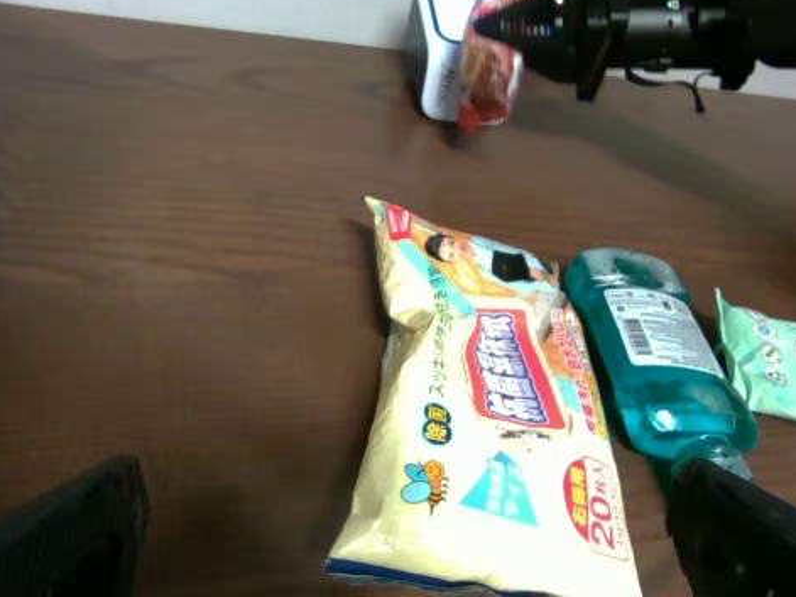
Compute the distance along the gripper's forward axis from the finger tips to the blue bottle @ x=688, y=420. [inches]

Looks like 5in.

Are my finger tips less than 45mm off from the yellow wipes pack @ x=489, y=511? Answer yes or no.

no

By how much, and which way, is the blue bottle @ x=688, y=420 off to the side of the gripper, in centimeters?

Around 14cm right.

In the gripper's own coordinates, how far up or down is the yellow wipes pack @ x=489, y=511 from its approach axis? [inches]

You'd move 3in down.

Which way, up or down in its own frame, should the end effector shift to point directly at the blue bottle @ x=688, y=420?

Shift down.

